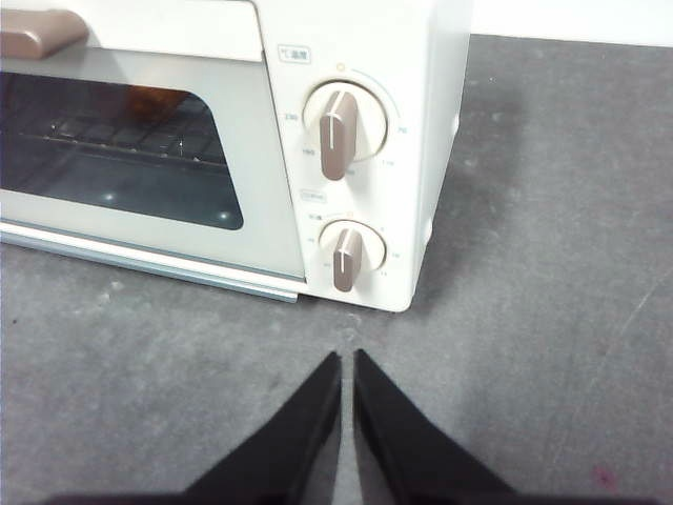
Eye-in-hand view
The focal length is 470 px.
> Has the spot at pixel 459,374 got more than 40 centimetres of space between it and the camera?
no
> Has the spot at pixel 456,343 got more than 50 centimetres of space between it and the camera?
no
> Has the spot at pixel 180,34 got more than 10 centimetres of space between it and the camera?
yes
